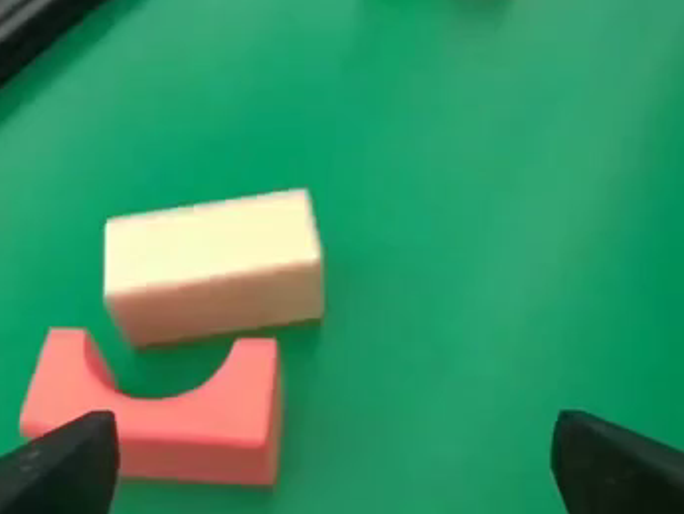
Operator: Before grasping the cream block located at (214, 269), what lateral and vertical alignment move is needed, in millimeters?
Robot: 26 mm left, then 18 mm up.
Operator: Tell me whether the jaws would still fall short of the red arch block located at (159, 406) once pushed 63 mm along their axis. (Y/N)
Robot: N.
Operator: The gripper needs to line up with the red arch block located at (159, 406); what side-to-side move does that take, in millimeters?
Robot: 37 mm left.
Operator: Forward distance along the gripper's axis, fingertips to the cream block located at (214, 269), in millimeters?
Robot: 56 mm.
